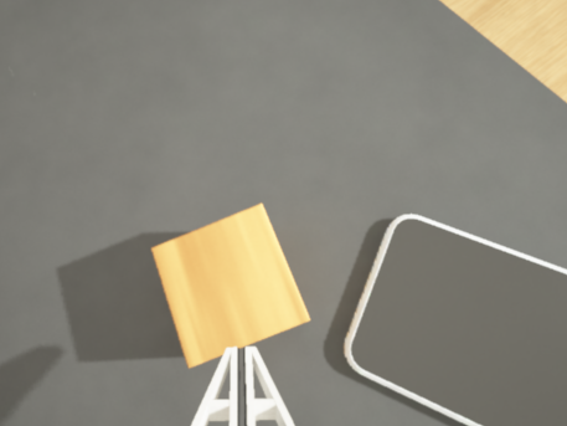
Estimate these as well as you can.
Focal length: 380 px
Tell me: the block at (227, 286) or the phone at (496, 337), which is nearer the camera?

the block

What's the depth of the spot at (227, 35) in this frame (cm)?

about 22.0 cm

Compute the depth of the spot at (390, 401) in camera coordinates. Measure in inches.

about 6.6 in

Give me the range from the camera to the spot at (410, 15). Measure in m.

about 0.219 m

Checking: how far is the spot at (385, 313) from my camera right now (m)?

about 0.170 m

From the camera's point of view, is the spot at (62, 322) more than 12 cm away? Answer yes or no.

yes

